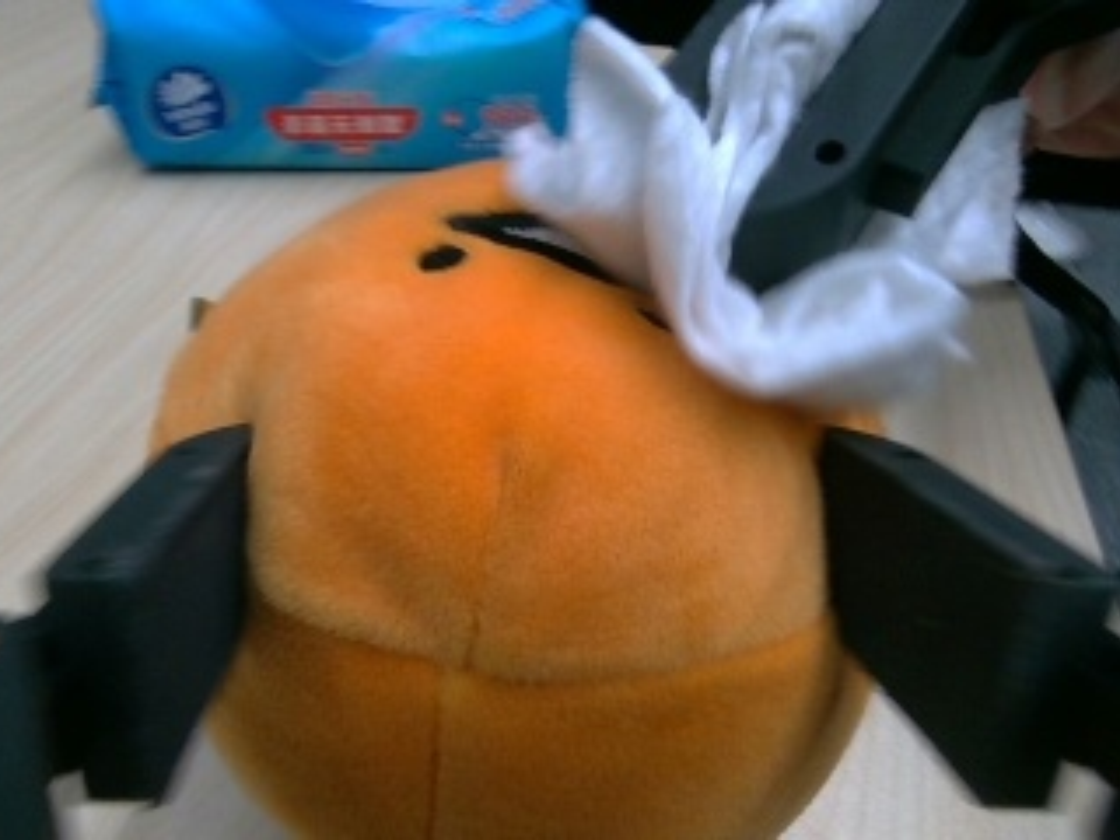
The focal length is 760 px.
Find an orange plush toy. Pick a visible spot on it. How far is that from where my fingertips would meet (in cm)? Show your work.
Where the fingertips would meet: at (530, 470), depth: about 11.4 cm
Orange plush toy: at (544, 663), depth: about 7.2 cm
Ahead = object depth - fingertip depth = 7.2 - 11.4 = -4.2 cm
Right of the fingertips: about -0.2 cm
Down from the fingertips: about 1.6 cm
Straight-line distance = sqrt(ahead^2 + right^2 + down^2) = sqrt((-4.2)^2 + (-0.2)^2 + 1.6^2) = 4.5 cm
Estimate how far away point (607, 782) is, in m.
0.075
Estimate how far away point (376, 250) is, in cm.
9.1
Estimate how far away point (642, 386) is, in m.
0.077
